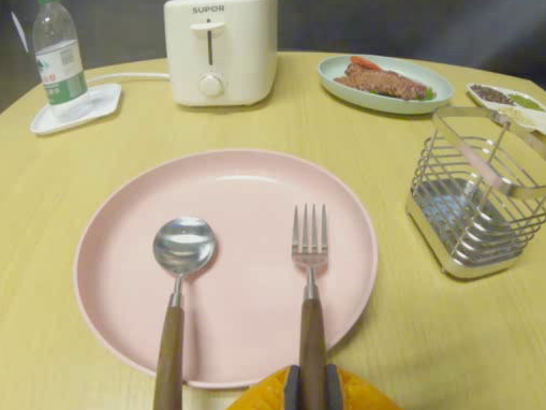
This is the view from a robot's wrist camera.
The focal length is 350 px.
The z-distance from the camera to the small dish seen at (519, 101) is 49 centimetres.
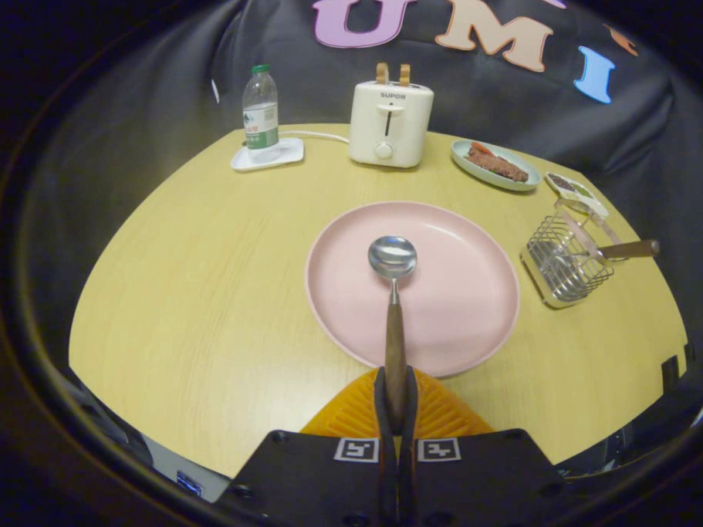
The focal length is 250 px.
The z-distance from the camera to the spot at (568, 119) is 45 centimetres.
